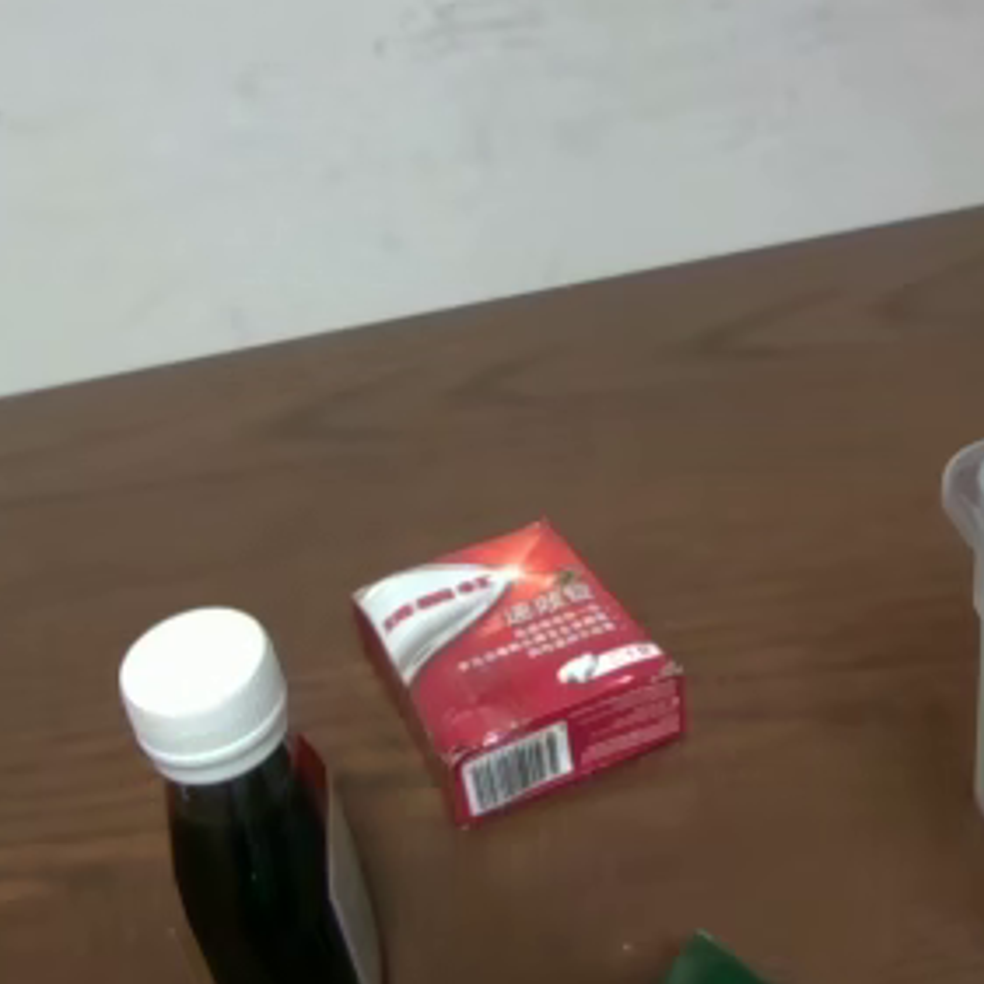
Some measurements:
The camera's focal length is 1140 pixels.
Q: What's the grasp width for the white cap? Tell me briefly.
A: That'd be about 0.029 m.
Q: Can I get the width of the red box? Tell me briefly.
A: It's about 0.068 m across.
